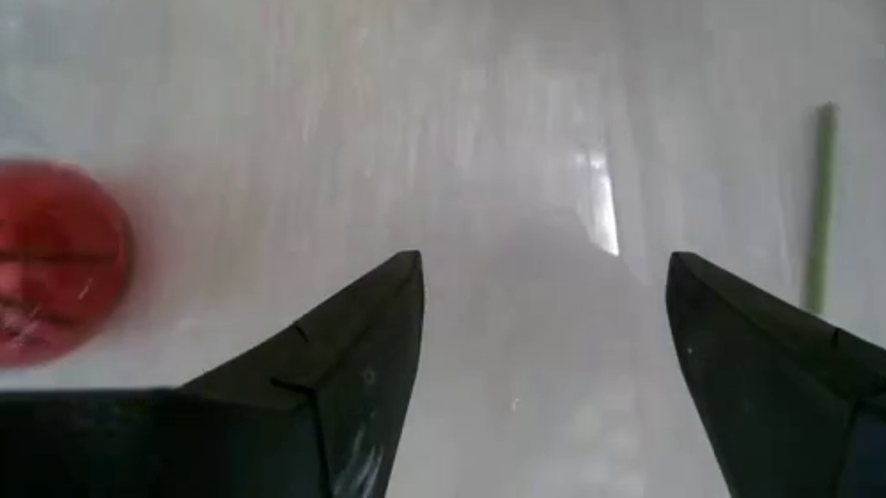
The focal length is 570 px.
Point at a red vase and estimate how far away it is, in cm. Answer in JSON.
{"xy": [18, 264], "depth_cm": 16.4}
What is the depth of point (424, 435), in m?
0.198
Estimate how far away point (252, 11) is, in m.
0.228
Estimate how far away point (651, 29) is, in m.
0.218
